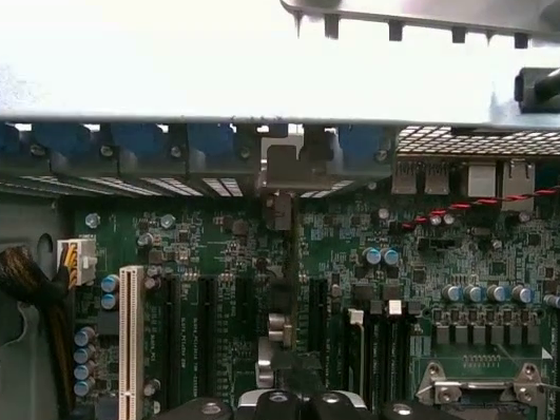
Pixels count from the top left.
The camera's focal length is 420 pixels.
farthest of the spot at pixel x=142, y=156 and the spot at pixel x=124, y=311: spot at pixel x=124, y=311
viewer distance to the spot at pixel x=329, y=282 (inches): 9.1
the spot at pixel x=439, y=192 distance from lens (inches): 8.7
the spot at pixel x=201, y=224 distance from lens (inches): 9.1
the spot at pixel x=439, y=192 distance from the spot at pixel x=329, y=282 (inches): 3.0
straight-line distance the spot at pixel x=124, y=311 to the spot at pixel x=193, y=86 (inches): 6.5
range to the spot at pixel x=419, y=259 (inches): 9.3
